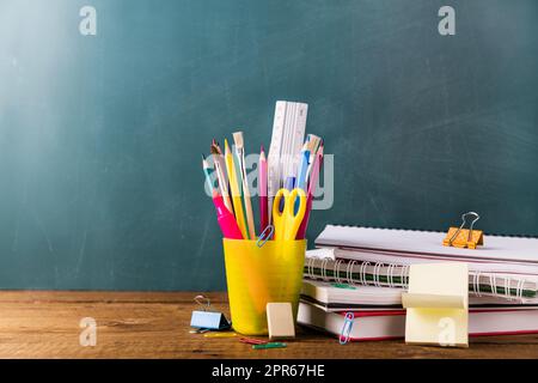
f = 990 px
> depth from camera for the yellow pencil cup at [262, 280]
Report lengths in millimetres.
Around 912 mm
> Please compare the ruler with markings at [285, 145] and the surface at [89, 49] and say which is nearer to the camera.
The ruler with markings at [285, 145]
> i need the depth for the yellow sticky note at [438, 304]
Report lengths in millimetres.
Around 886 mm
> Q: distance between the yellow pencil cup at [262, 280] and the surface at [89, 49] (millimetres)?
Around 465 mm
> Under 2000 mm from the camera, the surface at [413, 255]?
Yes
